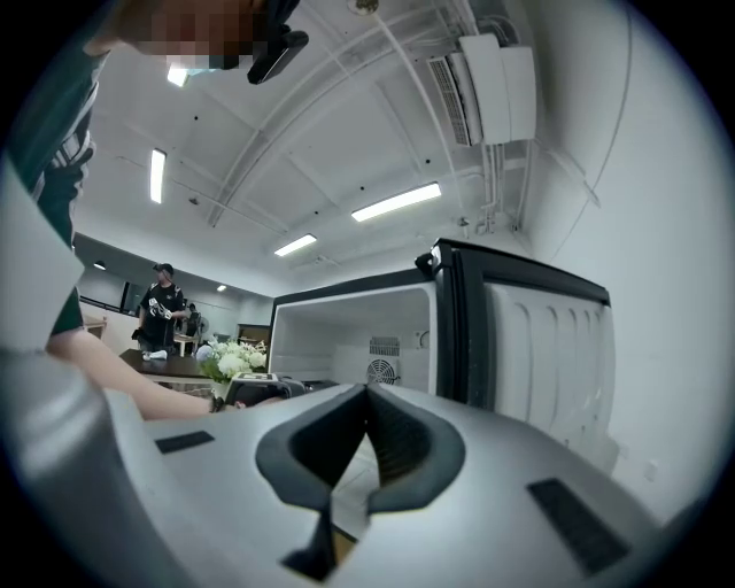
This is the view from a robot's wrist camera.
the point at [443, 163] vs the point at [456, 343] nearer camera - The point at [456, 343]
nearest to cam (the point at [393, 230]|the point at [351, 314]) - The point at [351, 314]
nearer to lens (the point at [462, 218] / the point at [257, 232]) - The point at [462, 218]
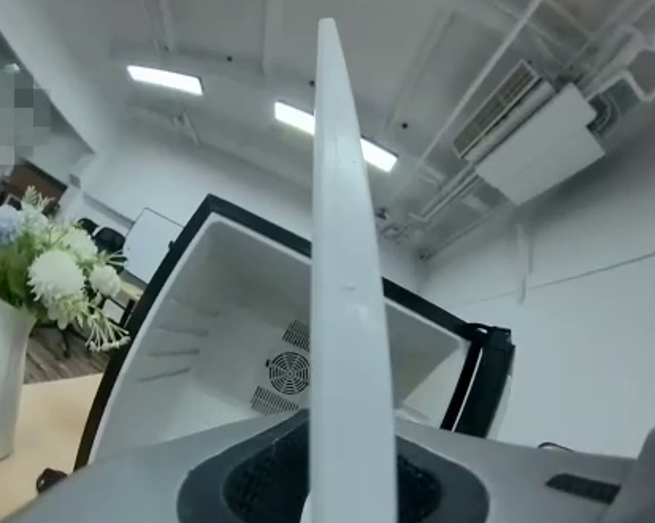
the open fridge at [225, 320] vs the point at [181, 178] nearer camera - The open fridge at [225, 320]
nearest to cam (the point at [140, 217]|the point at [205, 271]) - The point at [205, 271]
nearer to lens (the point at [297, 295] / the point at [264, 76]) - The point at [297, 295]
